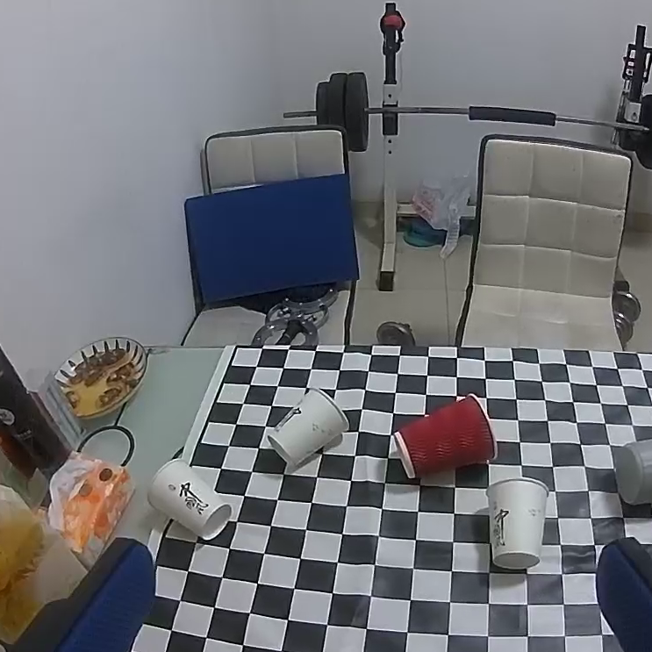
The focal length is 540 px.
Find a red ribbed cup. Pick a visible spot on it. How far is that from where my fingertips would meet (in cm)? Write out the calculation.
Where the fingertips would meet: at (371, 522), depth ≈ 13.1 cm
Red ribbed cup: at (446, 438), depth ≈ 64.3 cm
Ahead = object depth - fingertip depth = 64.3 - 13.1 = 51.2 cm
Right of the fingertips ≈ 8.9 cm
Down from the fingertips ≈ 3.3 cm
Total distance = √(ahead² + right² + down²) = √(51.2² + 8.9² + 3.3²) = 52.1 cm
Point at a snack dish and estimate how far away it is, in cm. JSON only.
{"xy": [102, 376], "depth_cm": 81.9}
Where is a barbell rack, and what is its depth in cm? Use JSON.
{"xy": [501, 118], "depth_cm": 186.7}
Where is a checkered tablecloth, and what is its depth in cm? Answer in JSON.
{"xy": [369, 631], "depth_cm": 54.2}
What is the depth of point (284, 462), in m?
0.707
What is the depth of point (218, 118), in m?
1.446
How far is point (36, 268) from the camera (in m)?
0.742
